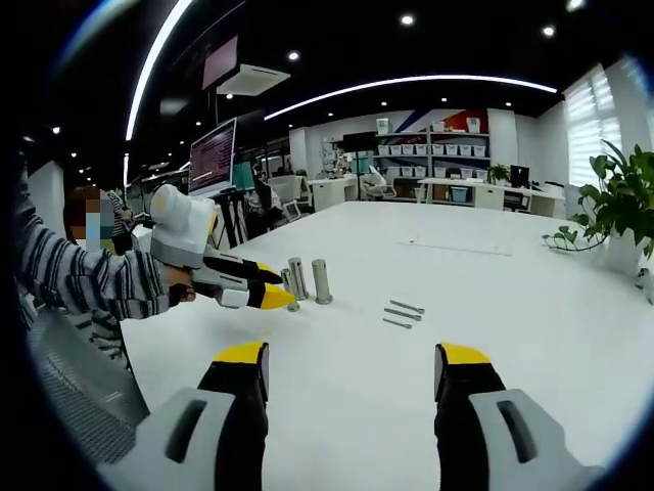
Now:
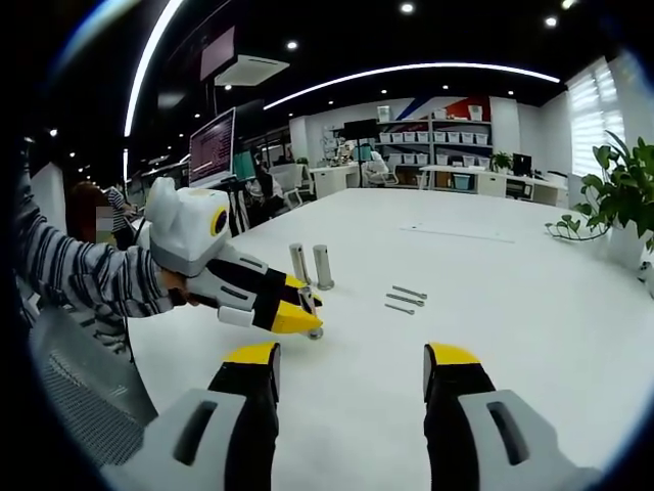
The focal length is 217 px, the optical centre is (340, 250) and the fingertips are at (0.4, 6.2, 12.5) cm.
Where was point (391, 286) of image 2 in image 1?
[389, 301]
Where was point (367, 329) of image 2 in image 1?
[364, 343]
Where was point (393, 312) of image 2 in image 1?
[390, 327]
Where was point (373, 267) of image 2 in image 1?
[371, 281]
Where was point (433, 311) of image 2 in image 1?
[431, 324]
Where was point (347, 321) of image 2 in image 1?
[345, 335]
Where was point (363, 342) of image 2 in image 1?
[360, 355]
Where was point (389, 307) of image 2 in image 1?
[387, 321]
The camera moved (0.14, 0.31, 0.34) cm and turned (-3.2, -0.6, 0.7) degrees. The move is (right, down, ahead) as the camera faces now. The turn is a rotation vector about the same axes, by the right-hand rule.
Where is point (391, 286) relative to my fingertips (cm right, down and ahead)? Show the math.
In image 1: (389, 301)
Lens distortion: small
With the camera's turn undone = (389, 301) rotated by (3.2, 0.6, -0.7) degrees = (391, 288)
Parallax in y = 288 − 286 = 2 px, too small to triangulate
Depth ≈ 30.3 cm
Right of the camera ≈ 7.4 cm
Down from the camera ≈ 5.3 cm
From the fingertips = (right, down, depth) − fingertips = (7.4, 5.3, 30.3) − (0.4, 6.2, 12.5) = (7.0, -0.9, 17.8) cm
Would the fingertips close on that exact spot? no
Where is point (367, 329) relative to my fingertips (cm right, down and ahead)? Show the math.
In image 1: (364, 343)
Lens distortion: small
With the camera's turn undone = (364, 343) rotated by (3.2, 0.6, -0.7) degrees = (367, 329)
Parallax in x = 367 − 367 = 0 px, too small to triangulate
Depth ≈ 23.1 cm
Right of the camera ≈ 3.0 cm
Down from the camera ≈ 9.0 cm
From the fingertips = (right, down, depth) − fingertips = (3.0, 9.0, 23.1) − (0.4, 6.2, 12.5) = (2.6, 2.8, 10.6) cm
Would the fingertips close on that exact spot? no
